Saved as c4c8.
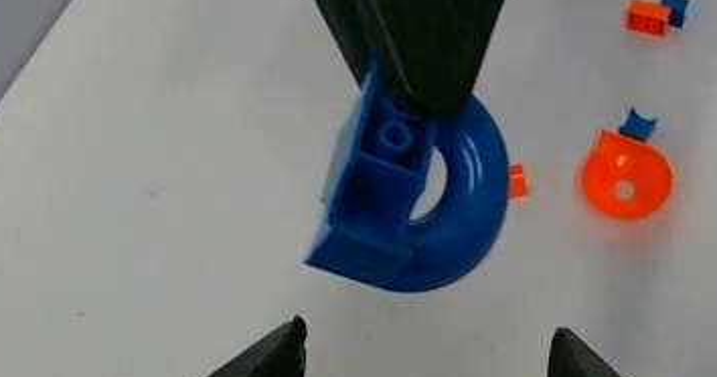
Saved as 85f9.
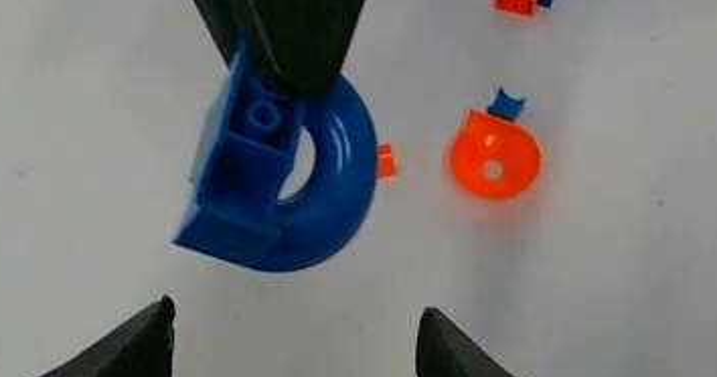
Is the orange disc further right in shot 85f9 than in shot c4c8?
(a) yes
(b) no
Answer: b
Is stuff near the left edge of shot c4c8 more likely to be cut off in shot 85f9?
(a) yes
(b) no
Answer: a
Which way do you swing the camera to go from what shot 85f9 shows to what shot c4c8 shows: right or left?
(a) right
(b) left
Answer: b
